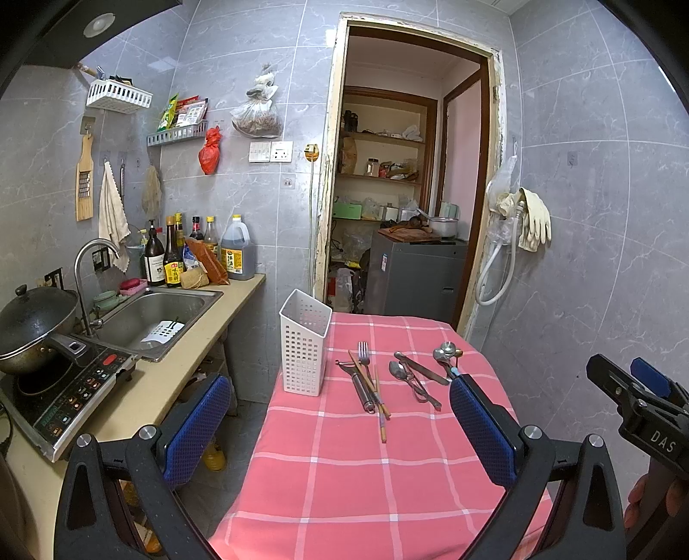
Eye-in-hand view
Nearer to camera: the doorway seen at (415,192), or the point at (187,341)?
The point at (187,341) is nearer.
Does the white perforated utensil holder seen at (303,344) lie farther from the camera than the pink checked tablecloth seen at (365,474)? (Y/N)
Y
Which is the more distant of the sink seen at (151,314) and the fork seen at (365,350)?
The sink, by depth.
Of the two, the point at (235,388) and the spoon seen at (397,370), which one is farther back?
The point at (235,388) is the farther one.
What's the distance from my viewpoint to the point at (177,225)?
The point at (177,225) sits about 91.7 centimetres away.
